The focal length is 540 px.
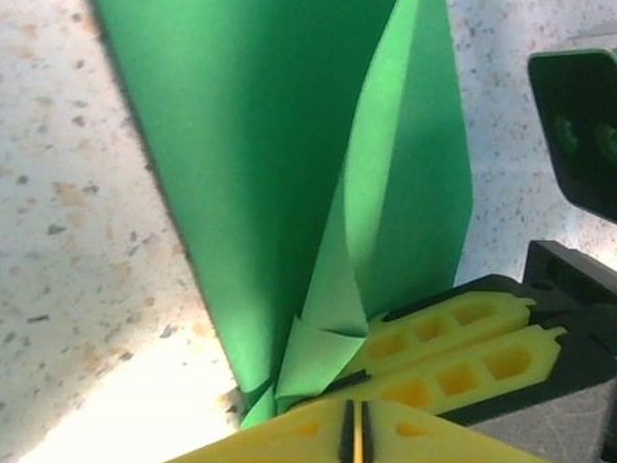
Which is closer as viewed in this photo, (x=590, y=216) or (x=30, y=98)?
(x=30, y=98)

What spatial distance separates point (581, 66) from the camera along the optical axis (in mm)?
109

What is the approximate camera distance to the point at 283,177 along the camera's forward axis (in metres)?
0.121

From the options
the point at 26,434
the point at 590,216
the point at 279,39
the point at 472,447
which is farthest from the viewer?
the point at 590,216

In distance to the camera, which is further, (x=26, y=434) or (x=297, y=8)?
(x=297, y=8)

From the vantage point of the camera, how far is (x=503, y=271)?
19.9 cm

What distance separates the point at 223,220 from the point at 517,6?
0.133m

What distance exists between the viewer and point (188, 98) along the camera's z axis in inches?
4.05

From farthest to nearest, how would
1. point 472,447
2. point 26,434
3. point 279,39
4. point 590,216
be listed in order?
point 590,216 → point 279,39 → point 26,434 → point 472,447

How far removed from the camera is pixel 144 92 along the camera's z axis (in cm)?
9.7

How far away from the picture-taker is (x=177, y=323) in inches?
4.34

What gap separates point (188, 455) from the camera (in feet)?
0.235

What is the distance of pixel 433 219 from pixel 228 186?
0.073 meters

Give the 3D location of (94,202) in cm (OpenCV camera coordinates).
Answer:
(-3.7, -0.5, 9.5)

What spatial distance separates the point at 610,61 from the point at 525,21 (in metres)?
0.094

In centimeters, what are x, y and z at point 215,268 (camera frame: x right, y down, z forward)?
(-1.9, 0.8, 11.3)

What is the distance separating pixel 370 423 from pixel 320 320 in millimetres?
43

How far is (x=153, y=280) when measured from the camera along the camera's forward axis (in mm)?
105

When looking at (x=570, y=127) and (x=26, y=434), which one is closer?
(x=26, y=434)

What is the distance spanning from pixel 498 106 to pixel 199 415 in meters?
0.136

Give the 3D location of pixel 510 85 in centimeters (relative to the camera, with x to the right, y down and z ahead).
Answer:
(7.1, -5.1, 18.2)

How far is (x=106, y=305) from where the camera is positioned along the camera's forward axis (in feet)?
0.327

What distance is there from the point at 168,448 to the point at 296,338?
0.114ft
